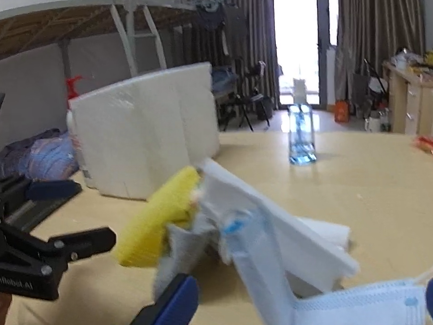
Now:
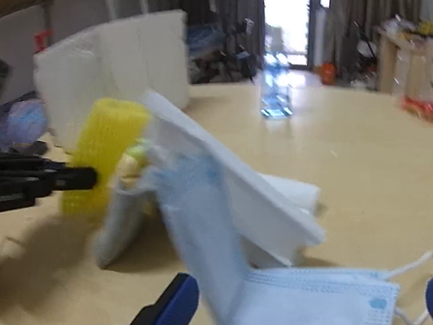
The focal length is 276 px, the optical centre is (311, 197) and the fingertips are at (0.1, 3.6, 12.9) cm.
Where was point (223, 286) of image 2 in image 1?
[282, 315]
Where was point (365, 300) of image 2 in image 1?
[400, 301]
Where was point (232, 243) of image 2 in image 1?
[283, 279]
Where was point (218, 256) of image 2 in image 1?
[275, 288]
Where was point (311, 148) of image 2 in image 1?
[338, 192]
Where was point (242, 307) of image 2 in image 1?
out of view
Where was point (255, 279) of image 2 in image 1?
[301, 306]
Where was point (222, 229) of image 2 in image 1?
[276, 268]
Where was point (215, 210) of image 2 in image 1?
[270, 253]
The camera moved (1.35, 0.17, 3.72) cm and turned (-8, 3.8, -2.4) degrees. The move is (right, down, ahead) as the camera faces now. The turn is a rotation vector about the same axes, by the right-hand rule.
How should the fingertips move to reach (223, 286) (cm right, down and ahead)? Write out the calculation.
Same point in image 1: (282, 315)
Lens distortion: too large to triangulate
Depth by eye ≈ 14.1 cm
Right of the camera ≈ -4.9 cm
Down from the camera ≈ 4.9 cm
From the fingertips = (right, down, depth) − fingertips = (-4.9, 4.9, 14.1) − (0.1, 3.6, 12.9) = (-5.0, 1.3, 1.2) cm
If I closed now, would that point be between the fingertips? maybe
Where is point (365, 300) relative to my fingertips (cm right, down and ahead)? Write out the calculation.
Same point in image 1: (400, 301)
Lens distortion: too large to triangulate
Depth by eye ≈ 13.8 cm
Right of the camera ≈ 2.9 cm
Down from the camera ≈ 5.5 cm
From the fingertips = (right, down, depth) − fingertips = (2.9, 5.5, 13.8) − (0.1, 3.6, 12.9) = (2.8, 1.9, 0.9) cm
If I closed now, would that point be between the fingertips? no
